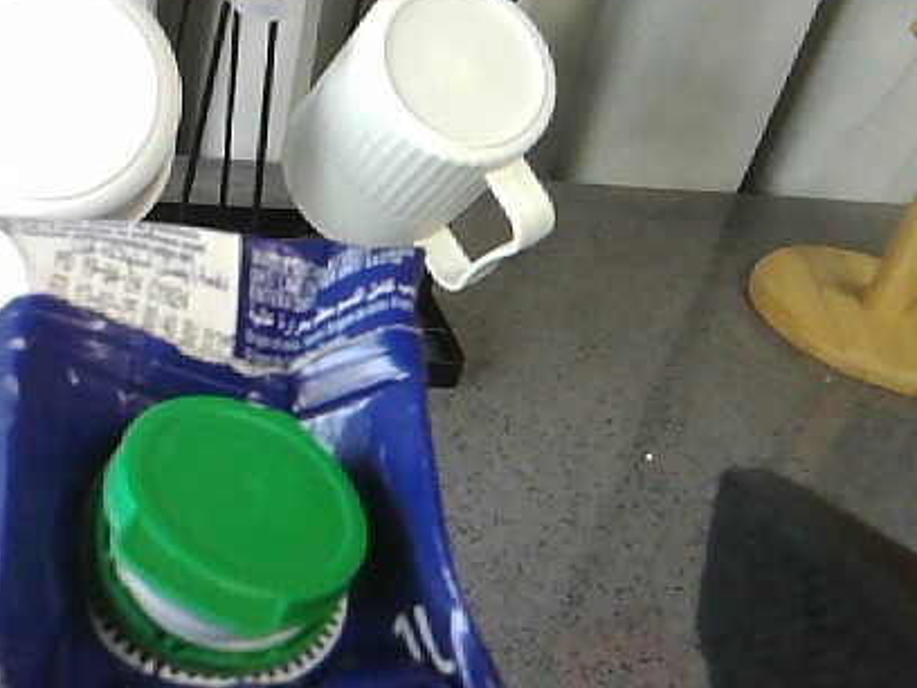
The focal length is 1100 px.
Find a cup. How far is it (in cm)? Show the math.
Location: (421, 120)
Edge pixels: (336, 59), (554, 218)
Apparent span = √((554 − 336)² + (218 − 59)²) = 270 px
Real span ≈ 9.6 cm
Distance = focal length × real span / apparent span = 1100 × 9.6 / 270 = 39.1 cm
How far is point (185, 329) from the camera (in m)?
0.15
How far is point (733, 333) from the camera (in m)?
0.57
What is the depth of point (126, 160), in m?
0.35
